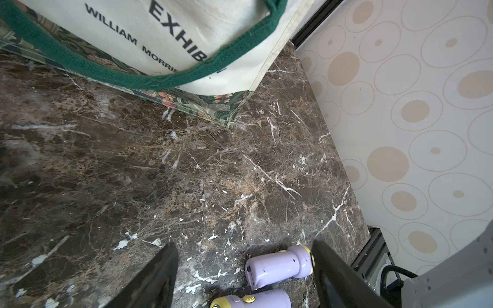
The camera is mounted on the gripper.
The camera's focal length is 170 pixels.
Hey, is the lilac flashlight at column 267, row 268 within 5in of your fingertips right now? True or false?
false
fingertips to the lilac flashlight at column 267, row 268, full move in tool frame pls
right by 1.4in; down by 6.5in; forward by 3.6in
